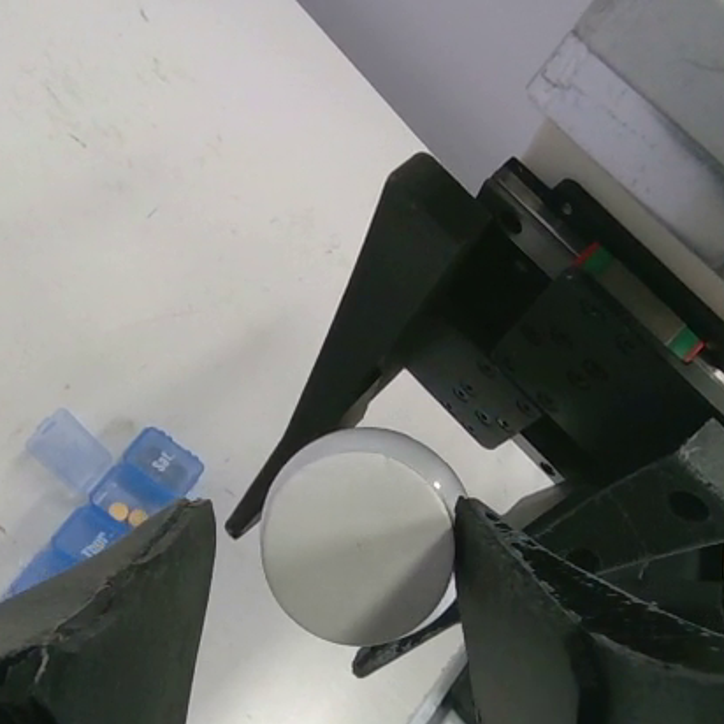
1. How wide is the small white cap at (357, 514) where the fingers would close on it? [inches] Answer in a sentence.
Side to side, the width of the small white cap at (357, 514) is about 1.5 inches.
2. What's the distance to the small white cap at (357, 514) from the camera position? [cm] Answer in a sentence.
The z-distance from the camera to the small white cap at (357, 514) is 13.8 centimetres.
